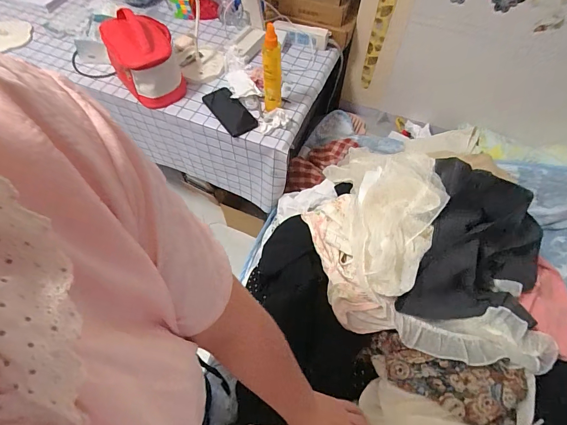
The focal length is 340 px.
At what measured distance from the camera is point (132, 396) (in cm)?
20.1

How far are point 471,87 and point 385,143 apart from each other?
11.30 inches

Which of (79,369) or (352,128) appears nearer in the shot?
(79,369)

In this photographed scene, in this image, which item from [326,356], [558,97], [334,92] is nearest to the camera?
[326,356]

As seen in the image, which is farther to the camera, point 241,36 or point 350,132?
point 350,132

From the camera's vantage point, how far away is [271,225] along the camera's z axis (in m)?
1.004

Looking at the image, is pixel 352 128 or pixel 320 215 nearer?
pixel 320 215

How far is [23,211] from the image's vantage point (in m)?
0.149

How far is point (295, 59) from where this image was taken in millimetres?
967

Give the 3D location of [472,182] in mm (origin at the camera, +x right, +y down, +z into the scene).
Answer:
(327, -52, 589)

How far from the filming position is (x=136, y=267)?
0.211m

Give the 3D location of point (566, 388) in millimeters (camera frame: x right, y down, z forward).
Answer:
(581, 363, 699)

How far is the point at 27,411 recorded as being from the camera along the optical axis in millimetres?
163

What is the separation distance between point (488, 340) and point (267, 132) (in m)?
0.627

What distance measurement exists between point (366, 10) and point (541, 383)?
0.978 m

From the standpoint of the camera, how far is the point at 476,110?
1.062 meters

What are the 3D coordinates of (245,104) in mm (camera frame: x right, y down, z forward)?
(-95, -272, 855)

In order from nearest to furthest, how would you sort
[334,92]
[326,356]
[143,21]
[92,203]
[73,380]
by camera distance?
[73,380] < [92,203] < [326,356] < [143,21] < [334,92]

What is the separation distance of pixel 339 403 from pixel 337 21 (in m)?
0.925

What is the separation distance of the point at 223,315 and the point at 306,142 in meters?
0.834

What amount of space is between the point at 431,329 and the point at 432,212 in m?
0.203

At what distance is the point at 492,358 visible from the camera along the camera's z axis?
23.04 inches

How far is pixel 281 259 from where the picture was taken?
0.741 meters
